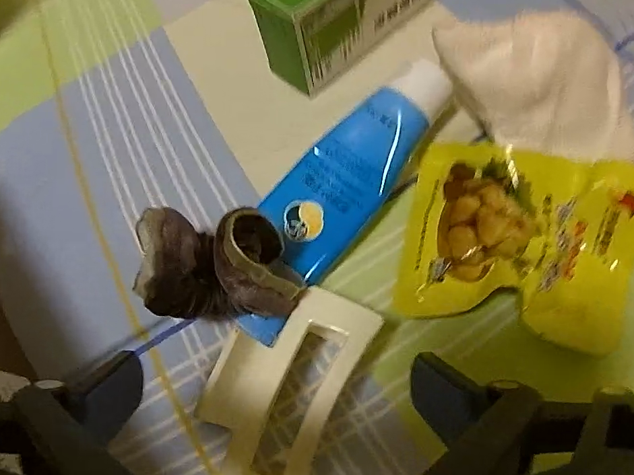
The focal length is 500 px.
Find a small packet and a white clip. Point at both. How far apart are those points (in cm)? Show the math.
Small packet: pixel (550, 227), depth ~ 17.9 cm
White clip: pixel (243, 385), depth ~ 16.7 cm
Gap across the image ~ 13.2 cm
Depth gap = 17.9 - 16.7 = 1.2 cm
Straight-line distance = sqrt(gap across the image**2 + depth gap**2) = sqrt(13.2**2 + 1.2**2) = 13.3 cm
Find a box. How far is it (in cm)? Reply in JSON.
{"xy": [322, 12], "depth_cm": 20.2}
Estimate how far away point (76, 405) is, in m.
0.10
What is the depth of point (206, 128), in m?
0.25
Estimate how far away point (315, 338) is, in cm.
19.7
